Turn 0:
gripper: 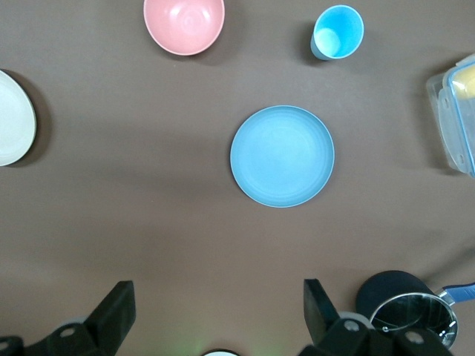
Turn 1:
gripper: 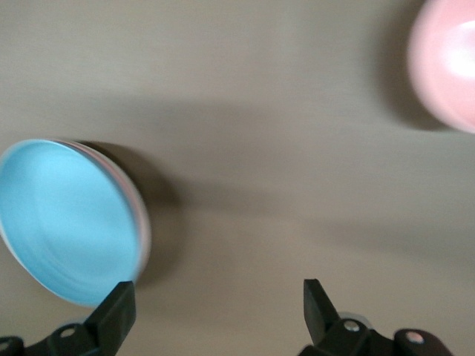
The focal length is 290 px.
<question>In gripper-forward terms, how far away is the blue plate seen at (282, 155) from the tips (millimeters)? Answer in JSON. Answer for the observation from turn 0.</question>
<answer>{"value_mm": 415}</answer>
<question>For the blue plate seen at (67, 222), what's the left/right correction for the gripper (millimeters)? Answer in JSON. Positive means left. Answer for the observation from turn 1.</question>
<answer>{"left_mm": 208}</answer>
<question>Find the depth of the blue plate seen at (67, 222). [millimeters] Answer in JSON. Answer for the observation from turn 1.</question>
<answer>{"value_mm": 366}</answer>
